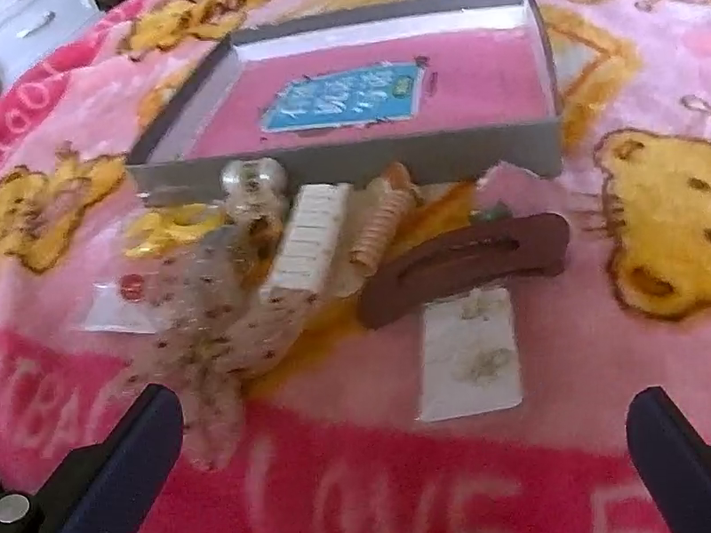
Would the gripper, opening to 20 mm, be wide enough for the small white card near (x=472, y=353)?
No.
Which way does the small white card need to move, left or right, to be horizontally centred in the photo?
left
